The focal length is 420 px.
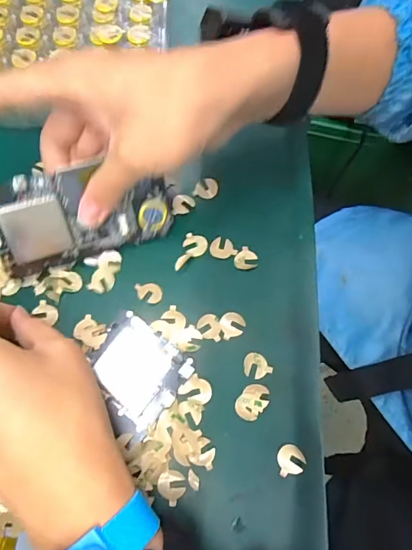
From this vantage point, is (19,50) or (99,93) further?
(19,50)

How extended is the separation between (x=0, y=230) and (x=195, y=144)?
14.3 cm

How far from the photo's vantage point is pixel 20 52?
0.342 metres

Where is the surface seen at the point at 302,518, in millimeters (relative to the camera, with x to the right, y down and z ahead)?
(59, 151, 259)

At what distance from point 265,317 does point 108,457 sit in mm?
151

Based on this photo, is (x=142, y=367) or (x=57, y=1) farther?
(x=57, y=1)

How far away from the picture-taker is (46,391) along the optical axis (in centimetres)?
19.9

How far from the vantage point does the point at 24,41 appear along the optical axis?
350 millimetres

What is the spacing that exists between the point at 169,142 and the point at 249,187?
0.386ft

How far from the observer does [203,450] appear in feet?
0.879

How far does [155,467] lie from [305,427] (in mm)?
101

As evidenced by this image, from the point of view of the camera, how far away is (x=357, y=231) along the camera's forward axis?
491 millimetres

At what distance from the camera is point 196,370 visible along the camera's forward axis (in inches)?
11.33

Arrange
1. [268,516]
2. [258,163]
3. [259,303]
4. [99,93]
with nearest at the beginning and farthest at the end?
1. [99,93]
2. [268,516]
3. [259,303]
4. [258,163]

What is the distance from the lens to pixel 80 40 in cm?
35.5

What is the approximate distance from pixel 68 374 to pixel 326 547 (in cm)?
18.8

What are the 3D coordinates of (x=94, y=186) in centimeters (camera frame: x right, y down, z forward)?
(-7.3, -5.7, 26.9)

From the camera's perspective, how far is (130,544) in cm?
18.4

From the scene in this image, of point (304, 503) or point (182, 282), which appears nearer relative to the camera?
point (304, 503)

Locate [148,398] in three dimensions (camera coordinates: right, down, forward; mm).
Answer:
(-39, 83, 275)

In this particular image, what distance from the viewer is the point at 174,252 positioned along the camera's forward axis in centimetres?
31.9

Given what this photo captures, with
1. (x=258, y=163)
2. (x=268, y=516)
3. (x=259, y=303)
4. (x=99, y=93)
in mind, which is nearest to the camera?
(x=99, y=93)

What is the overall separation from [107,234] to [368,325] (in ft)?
1.011
